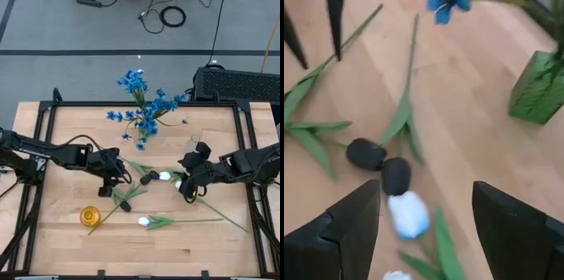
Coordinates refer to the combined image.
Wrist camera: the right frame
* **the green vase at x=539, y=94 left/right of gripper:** right
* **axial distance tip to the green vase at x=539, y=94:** 215 mm
